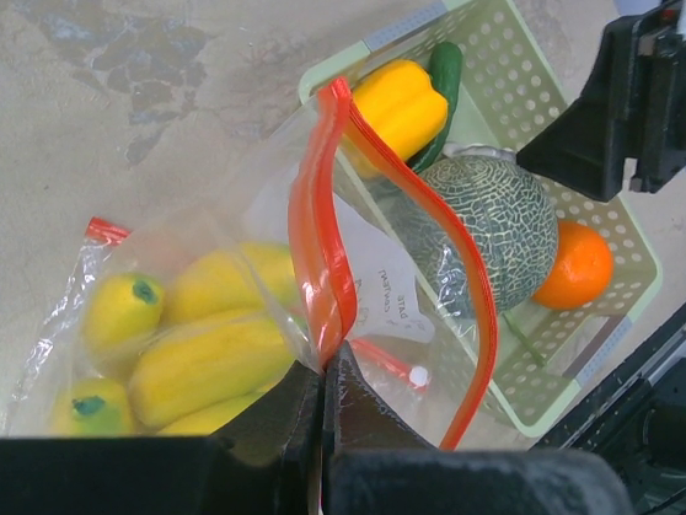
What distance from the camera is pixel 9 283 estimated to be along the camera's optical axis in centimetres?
29.5

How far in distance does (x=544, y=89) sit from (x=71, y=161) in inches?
14.19

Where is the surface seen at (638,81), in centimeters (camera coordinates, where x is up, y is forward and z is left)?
(9.4, 25.2, -15.8)

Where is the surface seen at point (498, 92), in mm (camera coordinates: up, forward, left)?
(147, 426, -139)

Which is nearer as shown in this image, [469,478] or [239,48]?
[469,478]

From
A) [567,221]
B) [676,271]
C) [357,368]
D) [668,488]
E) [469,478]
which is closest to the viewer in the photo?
[469,478]

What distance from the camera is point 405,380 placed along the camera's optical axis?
1.222ft

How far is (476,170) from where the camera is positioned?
0.315m

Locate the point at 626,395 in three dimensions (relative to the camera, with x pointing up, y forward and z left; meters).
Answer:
(-0.145, 0.488, -0.298)

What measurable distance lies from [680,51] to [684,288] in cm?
42.1

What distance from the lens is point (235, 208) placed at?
352 millimetres

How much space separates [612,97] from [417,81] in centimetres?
13.5

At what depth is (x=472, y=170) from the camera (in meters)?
0.314

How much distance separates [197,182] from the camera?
347mm

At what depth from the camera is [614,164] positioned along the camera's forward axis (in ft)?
0.916

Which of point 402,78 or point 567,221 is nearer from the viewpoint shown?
point 402,78

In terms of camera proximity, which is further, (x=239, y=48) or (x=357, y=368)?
(x=239, y=48)

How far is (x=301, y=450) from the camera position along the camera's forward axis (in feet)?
0.229

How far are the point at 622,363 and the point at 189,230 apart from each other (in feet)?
1.484

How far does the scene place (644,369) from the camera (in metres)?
0.504

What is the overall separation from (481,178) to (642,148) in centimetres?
9.3

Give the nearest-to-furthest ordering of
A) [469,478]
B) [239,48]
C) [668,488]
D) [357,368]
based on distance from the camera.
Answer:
[469,478]
[357,368]
[239,48]
[668,488]

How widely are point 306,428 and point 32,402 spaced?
0.283 m
